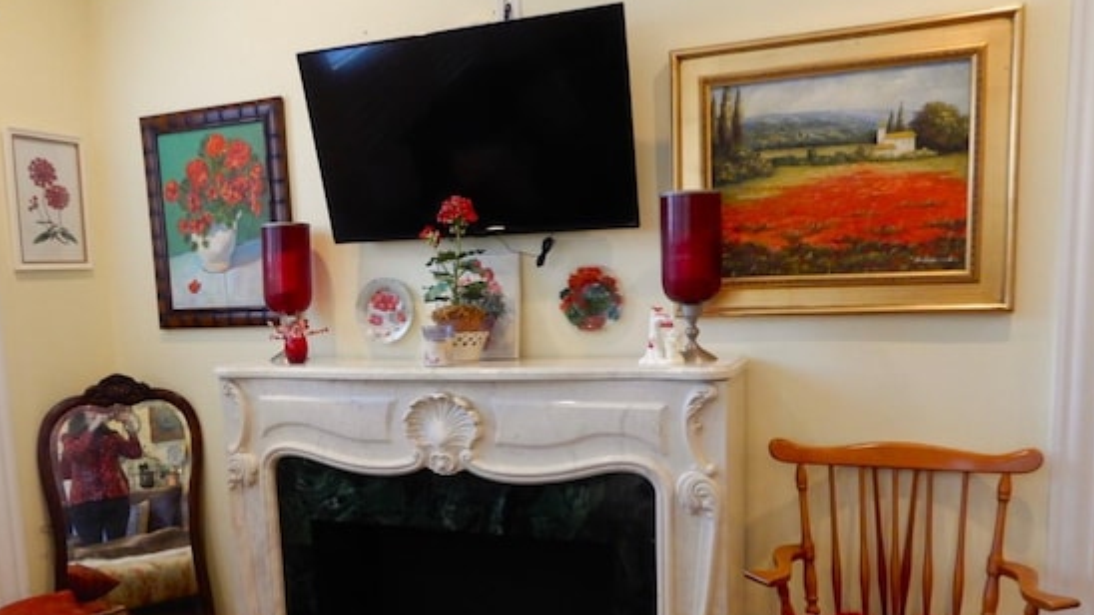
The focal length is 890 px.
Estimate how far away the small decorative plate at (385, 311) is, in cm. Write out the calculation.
Endpoints: (385, 278), (385, 345)
Actual size ≈ 19.7 cm
Size in the image = 345 - 278 = 67 px
Distance = focal length · actual size / size in the image = 890 · 19.7 / 67 = 261.7 cm
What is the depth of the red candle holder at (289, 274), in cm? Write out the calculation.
Endpoints: (286, 221), (286, 317)
Actual size ≈ 27.3 cm
Size in the image = 317 - 221 = 96 px
Distance = focal length · actual size / size in the image = 890 · 27.3 / 96 = 253.1 cm
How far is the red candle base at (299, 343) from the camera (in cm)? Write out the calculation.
Endpoints: (308, 319), (282, 357)
Actual size ≈ 13.1 cm
Size in the image = √((308 - 282)² + (357 - 319)²) = 46 px
Distance = focal length · actual size / size in the image = 890 · 13.1 / 46 = 253.5 cm
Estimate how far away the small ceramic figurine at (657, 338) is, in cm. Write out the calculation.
Endpoints: (667, 308), (657, 364)
Actual size ≈ 14.0 cm
Size in the image = √((667 - 657)² + (364 - 308)²) = 57 px
Distance = focal length · actual size / size in the image = 890 · 14.0 / 57 = 218.6 cm
